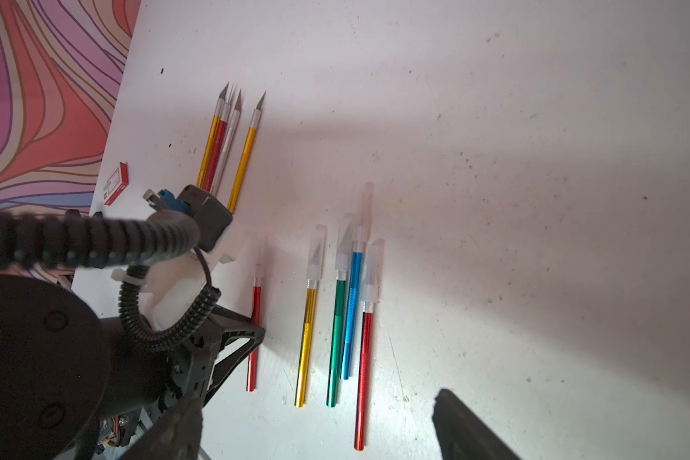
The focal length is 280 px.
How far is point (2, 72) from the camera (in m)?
0.460
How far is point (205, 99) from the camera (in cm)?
37.3
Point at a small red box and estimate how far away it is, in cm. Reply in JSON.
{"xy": [119, 179], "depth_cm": 46.3}
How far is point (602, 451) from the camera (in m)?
0.144
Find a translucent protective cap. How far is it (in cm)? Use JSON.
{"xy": [318, 238], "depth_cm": 25.0}
